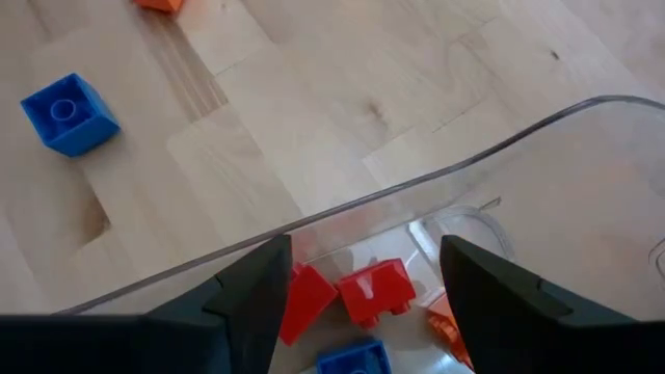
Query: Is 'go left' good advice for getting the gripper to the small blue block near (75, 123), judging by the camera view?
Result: Yes
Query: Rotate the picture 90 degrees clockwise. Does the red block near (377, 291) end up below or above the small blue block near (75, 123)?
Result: Below
